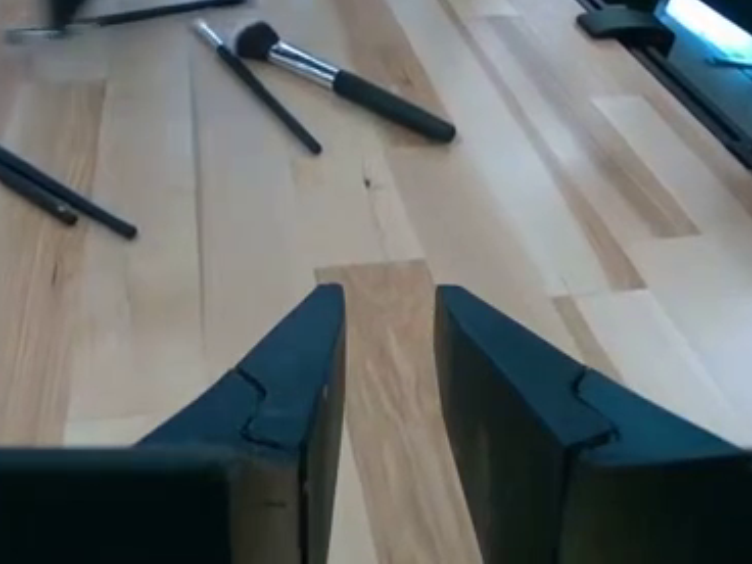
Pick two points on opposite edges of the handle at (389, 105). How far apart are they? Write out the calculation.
Actual size ≈ 7.0 cm
Opposite edges: (336, 79), (453, 138)
Size in the image = √((453 − 336)² + (138 − 79)²) = 131 px
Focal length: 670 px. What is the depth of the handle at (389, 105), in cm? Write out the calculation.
Depth = focal length × actual size / size in the image = 670 × 7.0 / 131 = 35.8 cm
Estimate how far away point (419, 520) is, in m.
0.194
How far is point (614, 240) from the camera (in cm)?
28.7
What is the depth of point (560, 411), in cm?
6.6
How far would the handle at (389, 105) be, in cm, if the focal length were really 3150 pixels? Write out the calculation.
Depth = focal length × actual size / size in the image = 3150 × 7.0 / 131 = 168.3 cm
